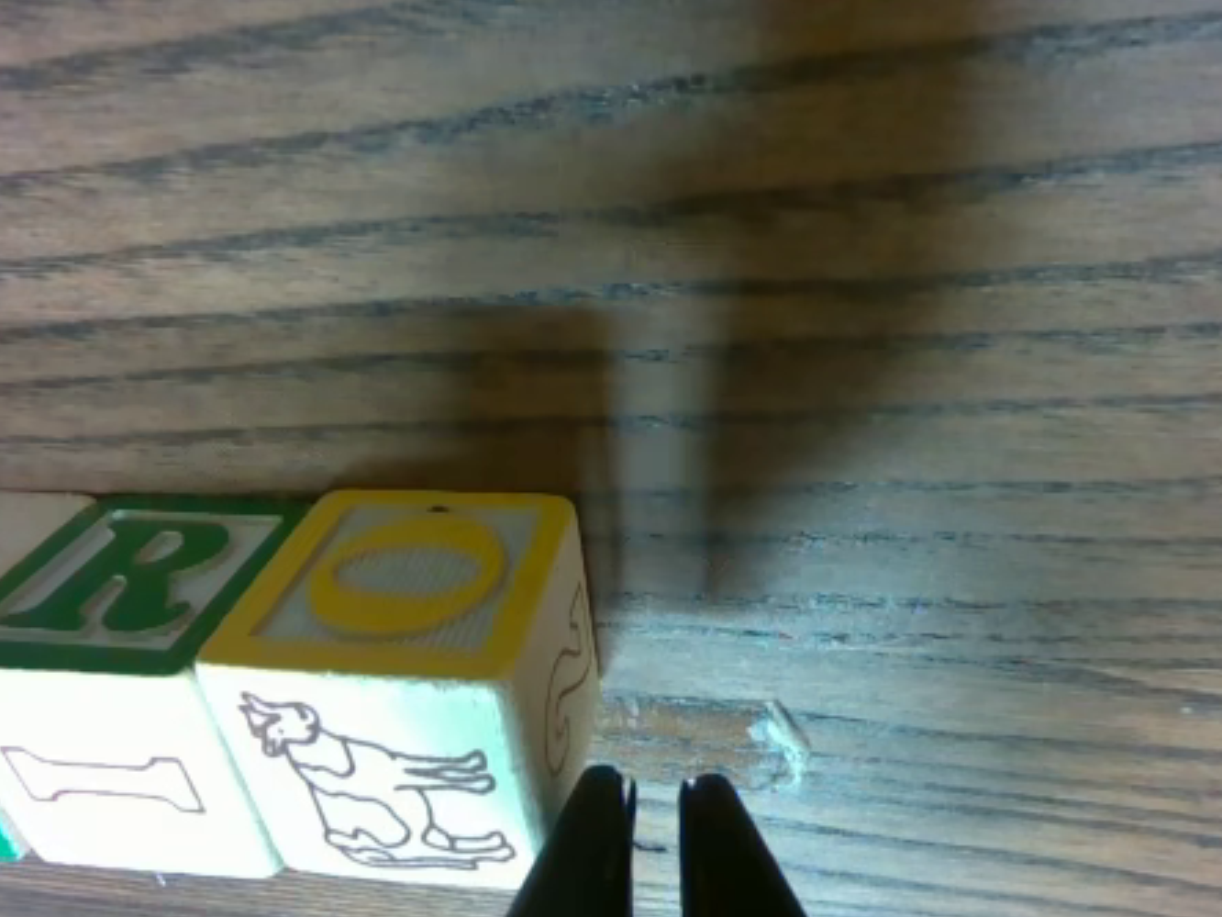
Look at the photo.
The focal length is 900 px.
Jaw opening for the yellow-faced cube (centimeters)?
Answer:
4.2 cm
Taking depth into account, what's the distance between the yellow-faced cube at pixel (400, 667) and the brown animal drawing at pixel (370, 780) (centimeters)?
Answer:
1.5 cm
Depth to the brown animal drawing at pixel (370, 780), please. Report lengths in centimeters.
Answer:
8.7 cm
